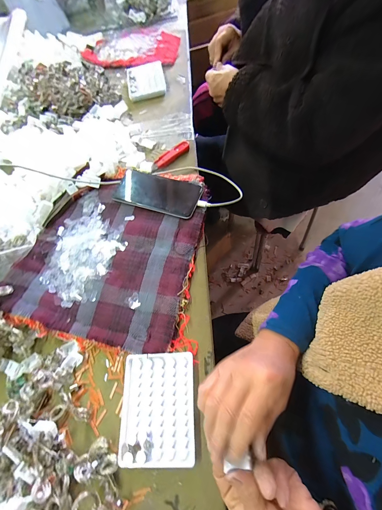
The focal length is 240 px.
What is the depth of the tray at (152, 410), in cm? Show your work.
Edges: (156, 353), (156, 469)
Actual size ≈ 15.0 cm
Size in pixels = 469 - 353 = 116 px
Distance = focal length × actual size / size in pixels = 240 × 15.0 / 116 = 31.0 cm
